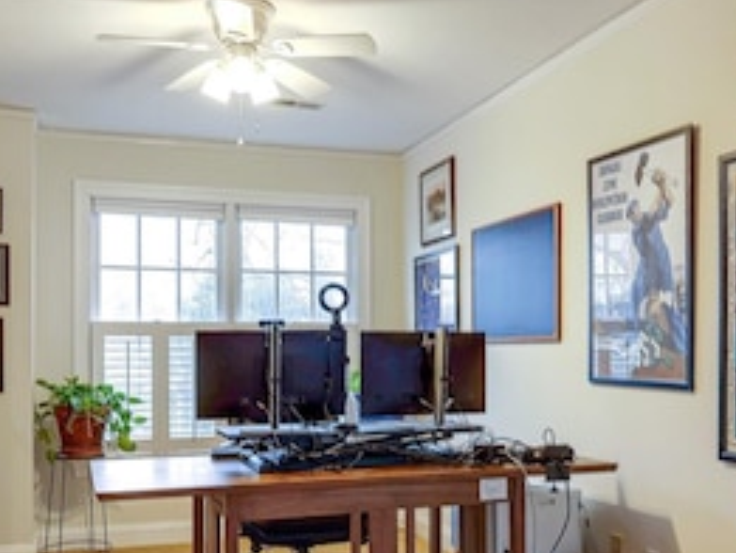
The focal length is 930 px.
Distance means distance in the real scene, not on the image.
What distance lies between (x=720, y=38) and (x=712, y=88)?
0.54 ft

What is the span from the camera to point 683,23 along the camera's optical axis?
3266 millimetres

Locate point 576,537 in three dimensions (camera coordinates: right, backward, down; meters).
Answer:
(0.87, -3.78, 1.09)

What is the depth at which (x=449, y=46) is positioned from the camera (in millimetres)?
4114

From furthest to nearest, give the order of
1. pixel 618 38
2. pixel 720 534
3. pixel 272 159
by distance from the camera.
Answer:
pixel 272 159 → pixel 618 38 → pixel 720 534

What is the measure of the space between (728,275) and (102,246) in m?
4.12

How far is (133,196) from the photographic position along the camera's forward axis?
5.98m

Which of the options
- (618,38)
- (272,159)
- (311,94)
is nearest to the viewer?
(618,38)

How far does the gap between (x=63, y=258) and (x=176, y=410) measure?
1.13 m

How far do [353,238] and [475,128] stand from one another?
1.51 m

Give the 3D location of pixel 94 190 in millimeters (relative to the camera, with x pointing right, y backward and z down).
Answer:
(-1635, -5905, -512)

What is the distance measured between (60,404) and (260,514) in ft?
9.09

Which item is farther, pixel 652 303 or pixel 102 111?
pixel 102 111

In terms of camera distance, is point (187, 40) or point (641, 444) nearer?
point (641, 444)

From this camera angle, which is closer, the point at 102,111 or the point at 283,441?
the point at 283,441

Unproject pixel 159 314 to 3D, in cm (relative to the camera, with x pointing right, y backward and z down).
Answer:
(-128, -601, 25)

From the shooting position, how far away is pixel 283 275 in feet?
20.5

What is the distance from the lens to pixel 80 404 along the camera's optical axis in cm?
540

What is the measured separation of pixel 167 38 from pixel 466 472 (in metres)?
2.26

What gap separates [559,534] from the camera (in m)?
3.77

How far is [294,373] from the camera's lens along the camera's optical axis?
11.3 ft

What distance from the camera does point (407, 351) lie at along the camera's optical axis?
357 cm

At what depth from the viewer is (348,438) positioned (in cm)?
341
